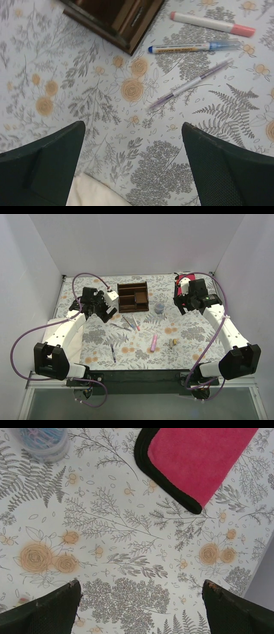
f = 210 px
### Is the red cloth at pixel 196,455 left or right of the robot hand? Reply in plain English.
The red cloth at pixel 196,455 lies to the gripper's right.

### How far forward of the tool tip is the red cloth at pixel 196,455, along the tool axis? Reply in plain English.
Only counting the approach direction, the red cloth at pixel 196,455 is forward of the fingertip plane by 25 centimetres.

